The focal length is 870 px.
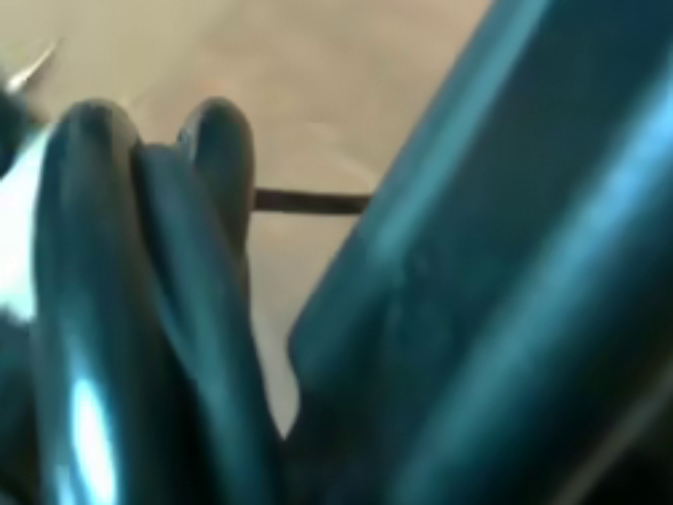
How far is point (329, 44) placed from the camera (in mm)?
762

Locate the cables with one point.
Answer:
[132, 396]

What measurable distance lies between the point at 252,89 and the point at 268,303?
28.4 cm

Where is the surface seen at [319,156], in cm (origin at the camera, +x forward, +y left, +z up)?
(65.7, 1.5, 7.2)

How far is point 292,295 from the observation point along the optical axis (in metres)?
0.571

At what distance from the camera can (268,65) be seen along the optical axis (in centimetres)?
80.1

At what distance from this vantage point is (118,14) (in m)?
0.911

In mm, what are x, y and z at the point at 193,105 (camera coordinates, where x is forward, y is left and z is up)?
(844, 142, 145)

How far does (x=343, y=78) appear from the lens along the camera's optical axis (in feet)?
2.325

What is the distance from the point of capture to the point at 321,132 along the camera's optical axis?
676 mm

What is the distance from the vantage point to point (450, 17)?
67.7 centimetres

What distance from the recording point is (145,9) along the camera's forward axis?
92.0 cm
